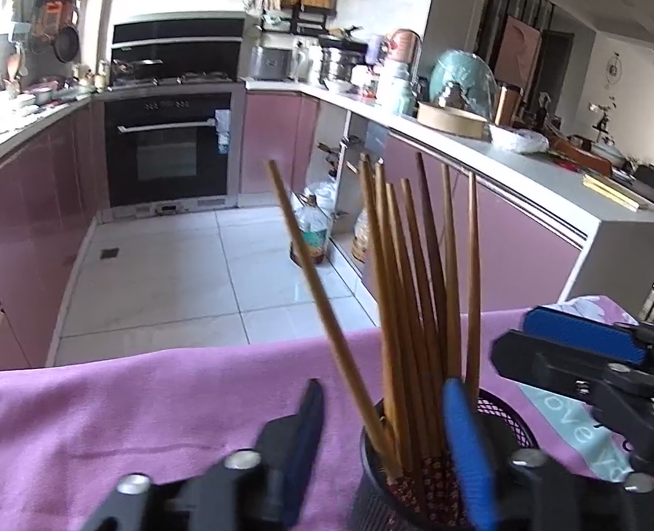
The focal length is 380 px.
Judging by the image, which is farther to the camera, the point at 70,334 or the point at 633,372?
the point at 70,334

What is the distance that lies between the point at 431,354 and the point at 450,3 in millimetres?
1839

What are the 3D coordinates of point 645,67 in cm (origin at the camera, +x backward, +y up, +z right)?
(-328.7, 292.2, 422.0)

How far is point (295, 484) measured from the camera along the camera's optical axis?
83mm

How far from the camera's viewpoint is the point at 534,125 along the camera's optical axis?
93.23 inches

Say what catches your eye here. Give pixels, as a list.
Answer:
- counter (613, 207)

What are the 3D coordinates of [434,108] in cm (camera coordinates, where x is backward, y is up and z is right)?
(-102.7, 47.4, 30.5)

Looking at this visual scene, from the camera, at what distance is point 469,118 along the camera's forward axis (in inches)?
39.18

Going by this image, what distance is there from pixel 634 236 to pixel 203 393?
0.890m

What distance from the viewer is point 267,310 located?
5.079ft

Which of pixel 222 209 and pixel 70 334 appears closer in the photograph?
pixel 70 334

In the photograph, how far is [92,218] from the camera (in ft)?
6.281

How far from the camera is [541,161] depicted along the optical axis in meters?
0.946

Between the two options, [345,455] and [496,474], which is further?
[345,455]

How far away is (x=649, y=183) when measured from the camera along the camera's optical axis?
6.686 feet

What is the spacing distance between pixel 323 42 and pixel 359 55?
0.726 ft

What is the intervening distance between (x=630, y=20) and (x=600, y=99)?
126.6cm

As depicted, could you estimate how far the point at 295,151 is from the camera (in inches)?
90.17
